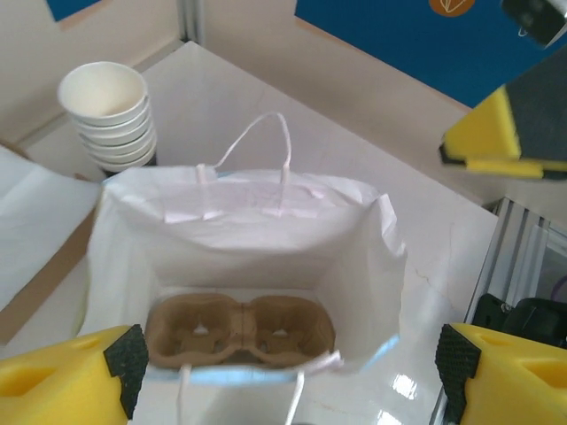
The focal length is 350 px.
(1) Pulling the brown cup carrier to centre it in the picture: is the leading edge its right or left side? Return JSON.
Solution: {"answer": "right"}
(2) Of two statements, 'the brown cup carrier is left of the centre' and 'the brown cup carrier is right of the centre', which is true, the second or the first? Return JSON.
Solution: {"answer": "the first"}
